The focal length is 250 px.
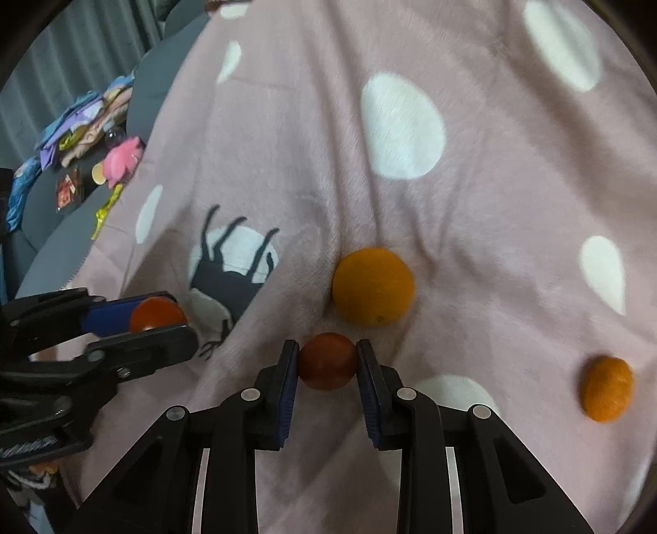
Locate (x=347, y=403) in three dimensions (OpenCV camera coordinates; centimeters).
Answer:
(1.1, 6.5, 12.3)

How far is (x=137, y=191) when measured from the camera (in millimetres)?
246

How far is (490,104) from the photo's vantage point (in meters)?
0.114

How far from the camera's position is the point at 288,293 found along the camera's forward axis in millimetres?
129

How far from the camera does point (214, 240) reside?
15.3 centimetres

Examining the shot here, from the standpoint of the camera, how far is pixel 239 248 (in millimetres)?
154

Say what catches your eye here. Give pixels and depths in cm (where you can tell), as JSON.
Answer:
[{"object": "large orange", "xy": [373, 286], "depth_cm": 12.3}, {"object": "smaller mandarin", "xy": [607, 388]}]

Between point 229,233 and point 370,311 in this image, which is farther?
point 229,233

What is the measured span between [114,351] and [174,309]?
39mm

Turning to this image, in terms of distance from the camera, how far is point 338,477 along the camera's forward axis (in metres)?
0.099

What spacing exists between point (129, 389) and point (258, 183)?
0.176 m

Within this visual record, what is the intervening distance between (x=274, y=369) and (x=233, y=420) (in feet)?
0.108

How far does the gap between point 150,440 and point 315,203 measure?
13.7 cm

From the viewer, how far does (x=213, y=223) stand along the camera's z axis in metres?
0.152

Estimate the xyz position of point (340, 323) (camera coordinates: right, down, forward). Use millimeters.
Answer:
(8, 24, 145)

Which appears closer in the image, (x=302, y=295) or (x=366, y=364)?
(x=366, y=364)

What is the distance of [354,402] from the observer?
12.3cm

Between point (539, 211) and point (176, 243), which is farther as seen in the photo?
point (176, 243)
